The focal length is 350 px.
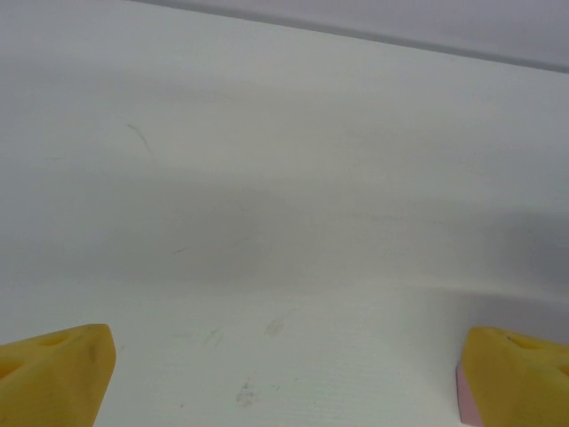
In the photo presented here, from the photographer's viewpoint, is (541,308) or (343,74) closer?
(541,308)

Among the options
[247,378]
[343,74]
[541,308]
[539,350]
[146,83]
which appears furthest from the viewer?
[343,74]

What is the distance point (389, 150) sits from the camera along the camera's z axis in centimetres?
38.1

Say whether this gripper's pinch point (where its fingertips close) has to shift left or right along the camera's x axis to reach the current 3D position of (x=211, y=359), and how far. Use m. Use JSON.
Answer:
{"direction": "left", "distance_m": 0.054}

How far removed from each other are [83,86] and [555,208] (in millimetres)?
523

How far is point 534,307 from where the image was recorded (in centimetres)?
31.9

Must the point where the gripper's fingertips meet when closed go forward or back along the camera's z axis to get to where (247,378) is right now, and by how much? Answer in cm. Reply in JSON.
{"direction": "forward", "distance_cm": 16.3}

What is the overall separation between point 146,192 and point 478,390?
29.3 cm

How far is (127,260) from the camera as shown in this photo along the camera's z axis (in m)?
0.28

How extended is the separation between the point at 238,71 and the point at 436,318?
1.086 ft

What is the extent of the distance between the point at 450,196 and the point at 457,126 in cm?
10.5

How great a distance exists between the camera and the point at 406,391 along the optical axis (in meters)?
0.27

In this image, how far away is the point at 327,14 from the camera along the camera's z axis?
18.48 inches

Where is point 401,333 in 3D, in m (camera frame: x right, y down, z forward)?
(0.100, 0.100, 0.290)

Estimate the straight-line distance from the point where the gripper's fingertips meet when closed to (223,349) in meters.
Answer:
0.19

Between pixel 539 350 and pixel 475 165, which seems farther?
pixel 475 165

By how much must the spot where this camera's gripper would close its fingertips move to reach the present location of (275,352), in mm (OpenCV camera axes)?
(-7, 72, 175)

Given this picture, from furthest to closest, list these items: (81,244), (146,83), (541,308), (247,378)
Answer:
1. (146,83)
2. (541,308)
3. (81,244)
4. (247,378)

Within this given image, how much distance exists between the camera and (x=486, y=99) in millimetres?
446

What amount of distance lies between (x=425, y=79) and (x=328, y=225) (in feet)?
0.85

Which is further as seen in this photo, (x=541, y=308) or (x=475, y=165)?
(x=475, y=165)

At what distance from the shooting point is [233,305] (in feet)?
0.92

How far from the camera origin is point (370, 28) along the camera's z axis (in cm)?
48.1

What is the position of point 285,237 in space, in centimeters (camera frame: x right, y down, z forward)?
(0.4, 2.1, 31.5)

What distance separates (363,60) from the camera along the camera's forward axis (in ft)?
1.46

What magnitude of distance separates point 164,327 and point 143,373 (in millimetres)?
33

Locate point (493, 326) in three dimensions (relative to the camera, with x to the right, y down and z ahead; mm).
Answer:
(187, 99, 305)
